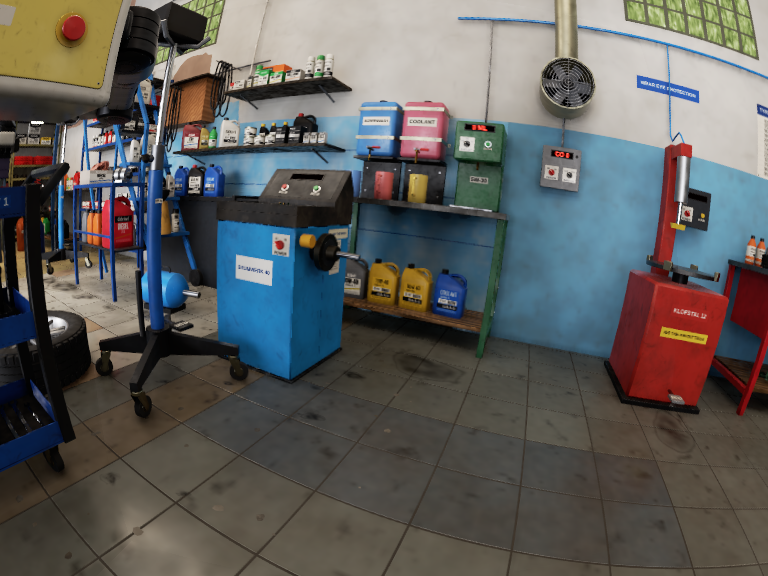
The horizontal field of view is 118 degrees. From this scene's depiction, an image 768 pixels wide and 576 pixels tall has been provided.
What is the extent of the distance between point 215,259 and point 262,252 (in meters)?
1.700

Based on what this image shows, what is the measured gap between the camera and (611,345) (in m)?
2.263

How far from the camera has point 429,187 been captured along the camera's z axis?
2.542 m

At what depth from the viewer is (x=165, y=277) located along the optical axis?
2.268 m

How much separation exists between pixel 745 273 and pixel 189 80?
4.941m

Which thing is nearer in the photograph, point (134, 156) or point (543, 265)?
point (543, 265)

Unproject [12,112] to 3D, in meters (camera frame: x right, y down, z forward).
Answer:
(-0.488, -0.230, 0.276)

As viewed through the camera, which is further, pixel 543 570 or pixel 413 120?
pixel 413 120

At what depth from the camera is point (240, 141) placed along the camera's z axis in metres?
3.096

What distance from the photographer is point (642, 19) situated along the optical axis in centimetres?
171.4

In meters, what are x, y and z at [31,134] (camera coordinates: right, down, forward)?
(-6.235, -2.715, 4.114)

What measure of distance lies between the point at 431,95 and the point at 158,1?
13.866 feet

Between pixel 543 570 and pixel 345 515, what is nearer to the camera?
pixel 543 570

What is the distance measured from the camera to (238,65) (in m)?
2.978

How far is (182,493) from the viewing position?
0.875m

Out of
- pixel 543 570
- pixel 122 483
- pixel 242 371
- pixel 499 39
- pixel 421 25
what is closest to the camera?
pixel 543 570

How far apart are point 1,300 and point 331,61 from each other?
248.9 cm

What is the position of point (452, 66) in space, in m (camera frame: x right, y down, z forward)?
(0.490, -1.583, 2.325)

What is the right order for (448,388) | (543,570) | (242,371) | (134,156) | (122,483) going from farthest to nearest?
1. (134,156)
2. (448,388)
3. (242,371)
4. (122,483)
5. (543,570)

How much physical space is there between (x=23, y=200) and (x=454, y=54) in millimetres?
2642

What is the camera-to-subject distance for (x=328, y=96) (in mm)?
2607

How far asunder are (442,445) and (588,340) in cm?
159.6

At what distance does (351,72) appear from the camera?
2.604 meters
